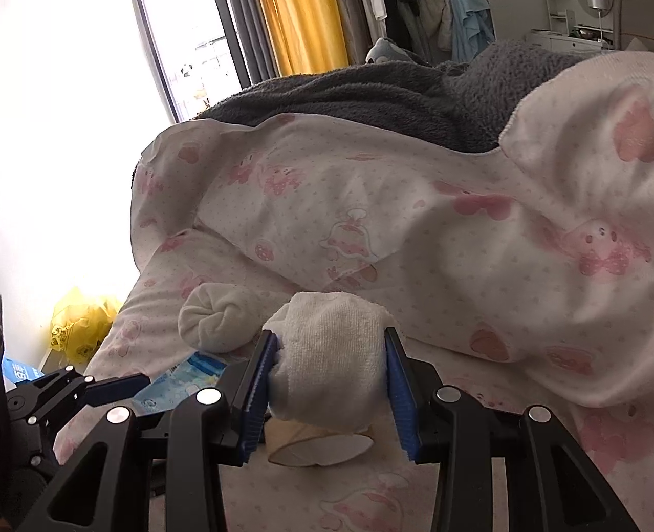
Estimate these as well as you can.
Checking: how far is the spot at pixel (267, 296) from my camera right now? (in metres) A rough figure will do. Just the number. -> 0.29
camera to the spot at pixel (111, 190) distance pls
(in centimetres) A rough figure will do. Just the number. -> 134
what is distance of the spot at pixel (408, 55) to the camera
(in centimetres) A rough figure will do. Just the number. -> 55
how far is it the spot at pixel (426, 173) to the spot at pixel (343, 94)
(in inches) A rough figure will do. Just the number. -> 7
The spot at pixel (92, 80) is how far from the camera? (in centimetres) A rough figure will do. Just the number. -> 113
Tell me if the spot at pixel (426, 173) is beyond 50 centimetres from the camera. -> no
